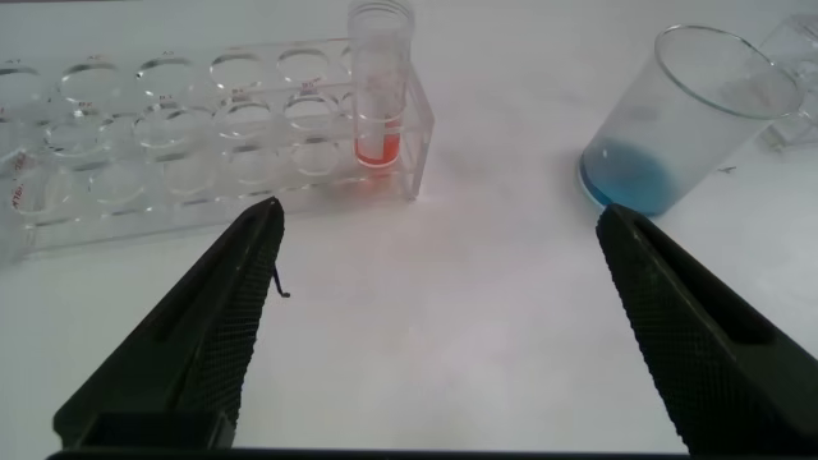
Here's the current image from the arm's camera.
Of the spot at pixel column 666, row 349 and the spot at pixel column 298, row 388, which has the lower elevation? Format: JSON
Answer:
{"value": "spot at pixel column 298, row 388"}
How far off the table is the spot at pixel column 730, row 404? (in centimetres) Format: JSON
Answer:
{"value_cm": 15.7}
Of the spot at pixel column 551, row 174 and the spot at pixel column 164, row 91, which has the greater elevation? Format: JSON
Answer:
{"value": "spot at pixel column 164, row 91"}
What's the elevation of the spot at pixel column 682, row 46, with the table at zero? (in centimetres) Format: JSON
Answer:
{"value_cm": 9.6}
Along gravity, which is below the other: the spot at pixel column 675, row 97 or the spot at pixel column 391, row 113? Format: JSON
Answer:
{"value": "spot at pixel column 391, row 113"}
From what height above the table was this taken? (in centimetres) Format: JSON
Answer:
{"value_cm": 22.7}
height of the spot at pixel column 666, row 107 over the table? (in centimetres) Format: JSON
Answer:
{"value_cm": 8.8}
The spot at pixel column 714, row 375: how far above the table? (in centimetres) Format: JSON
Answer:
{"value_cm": 15.6}
